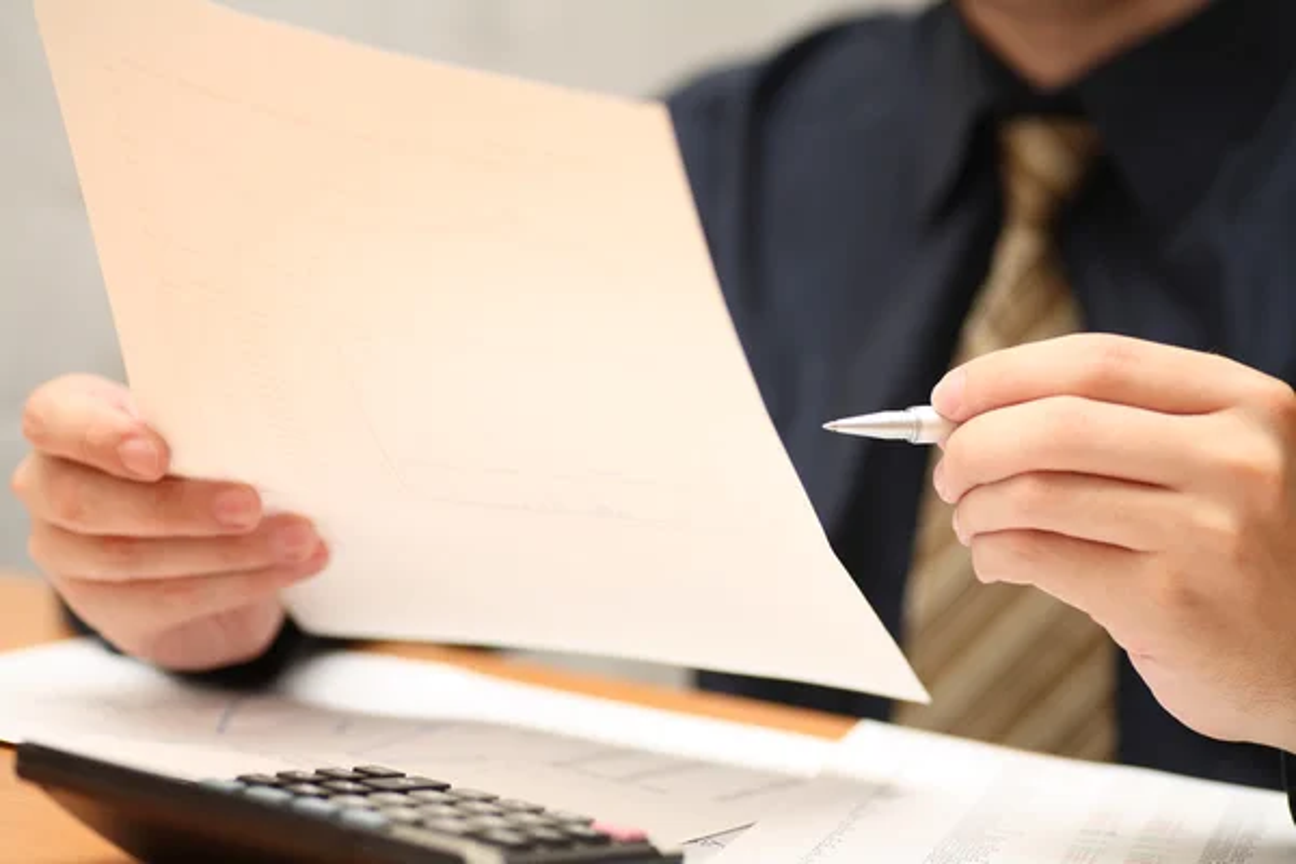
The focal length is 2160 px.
Prompt: I want to know how far the tie knot is from the camera. Reply in plain English.
Response: The tie knot sits about 44.1 inches away.

Prompt: What's the z-distance of point (679, 357) from the camera? Reply in plain English.
Response: Roughly 28.7 inches.

Prompt: is point (1247, 424) further away than 10 inches from cam
Answer yes or no.
Response: yes

Prompt: Please give distance of the tie knot at pixel (1044, 165) from point (679, 357). Reply in plain English.
Response: They're about 17.8 inches apart.

Prompt: Compare point (895, 184) with point (169, 227): which one is closer to the camera? Reply in plain English.
Response: Point (169, 227) is nearer the lens.

